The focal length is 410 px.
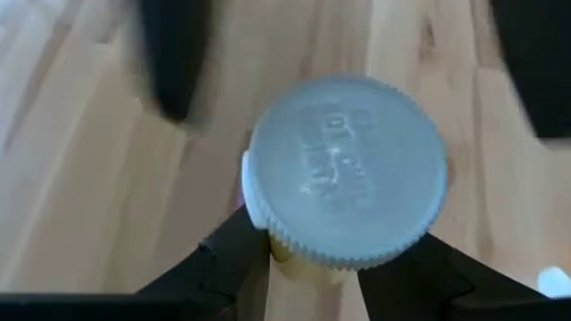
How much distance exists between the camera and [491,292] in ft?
0.200

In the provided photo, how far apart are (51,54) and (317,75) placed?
234mm

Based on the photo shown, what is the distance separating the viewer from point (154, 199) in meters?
0.298

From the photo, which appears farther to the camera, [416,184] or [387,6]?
[387,6]

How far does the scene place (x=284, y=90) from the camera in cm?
33.2

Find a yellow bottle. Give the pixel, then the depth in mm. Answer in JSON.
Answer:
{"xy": [344, 185], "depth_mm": 70}

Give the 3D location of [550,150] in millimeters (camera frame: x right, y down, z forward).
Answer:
(205, -8, 312)

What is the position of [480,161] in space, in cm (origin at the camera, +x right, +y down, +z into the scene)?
(14.9, 0.1, 30.9)

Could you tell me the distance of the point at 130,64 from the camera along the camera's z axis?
0.344m

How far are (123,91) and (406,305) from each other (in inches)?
12.40

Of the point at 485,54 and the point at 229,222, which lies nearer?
the point at 229,222

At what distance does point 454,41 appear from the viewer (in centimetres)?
35.3

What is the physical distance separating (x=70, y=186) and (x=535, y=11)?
31.9 cm

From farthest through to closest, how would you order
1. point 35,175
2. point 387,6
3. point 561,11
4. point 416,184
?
point 387,6
point 35,175
point 416,184
point 561,11

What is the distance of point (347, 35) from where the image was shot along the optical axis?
356 millimetres

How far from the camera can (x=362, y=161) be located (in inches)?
2.82

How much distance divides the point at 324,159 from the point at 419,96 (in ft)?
0.931

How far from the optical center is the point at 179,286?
61 mm
